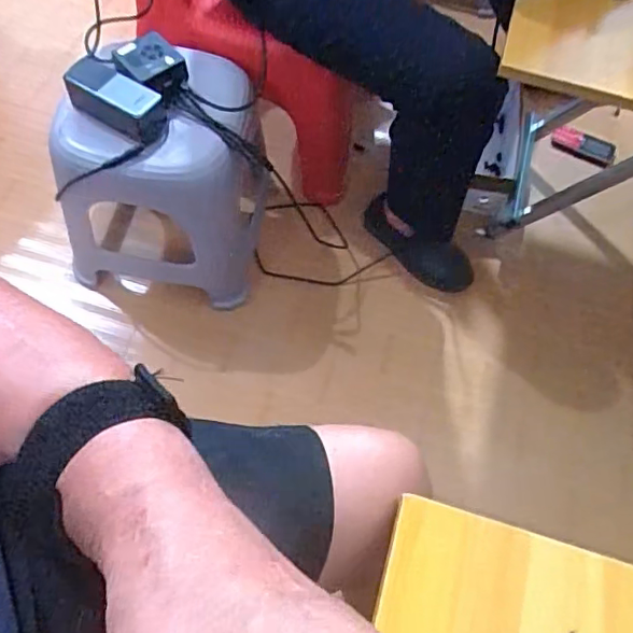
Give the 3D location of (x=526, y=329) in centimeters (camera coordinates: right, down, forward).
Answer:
(37.7, 2.4, 109.9)

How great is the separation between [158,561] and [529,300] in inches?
41.45

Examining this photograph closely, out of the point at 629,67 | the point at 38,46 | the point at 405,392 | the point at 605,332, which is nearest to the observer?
the point at 629,67

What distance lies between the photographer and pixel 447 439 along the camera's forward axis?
3.156 feet

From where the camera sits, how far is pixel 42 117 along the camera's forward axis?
1365 mm

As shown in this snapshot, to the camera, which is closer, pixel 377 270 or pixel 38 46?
pixel 377 270

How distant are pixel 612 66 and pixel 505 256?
1.510ft

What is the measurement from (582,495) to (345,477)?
2.122 ft

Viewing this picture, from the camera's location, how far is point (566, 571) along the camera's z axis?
419mm

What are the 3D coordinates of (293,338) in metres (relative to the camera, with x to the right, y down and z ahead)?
(-0.041, 0.039, 1.076)

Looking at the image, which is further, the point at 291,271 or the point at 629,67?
the point at 291,271

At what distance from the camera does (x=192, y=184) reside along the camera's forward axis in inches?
33.57

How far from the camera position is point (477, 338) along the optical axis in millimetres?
1076

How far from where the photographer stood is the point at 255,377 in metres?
1.02

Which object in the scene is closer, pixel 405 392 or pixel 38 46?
pixel 405 392

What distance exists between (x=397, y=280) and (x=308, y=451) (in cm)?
70.0

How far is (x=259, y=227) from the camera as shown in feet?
3.82

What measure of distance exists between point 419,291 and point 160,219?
50.9 cm

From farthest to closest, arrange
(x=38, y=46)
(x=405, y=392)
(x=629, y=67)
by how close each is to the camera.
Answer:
1. (x=38, y=46)
2. (x=405, y=392)
3. (x=629, y=67)

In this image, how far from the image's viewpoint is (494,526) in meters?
0.43

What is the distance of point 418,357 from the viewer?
103.2 cm

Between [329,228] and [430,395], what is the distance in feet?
1.22

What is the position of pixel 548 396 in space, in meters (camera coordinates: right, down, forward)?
(0.395, 0.136, 1.046)
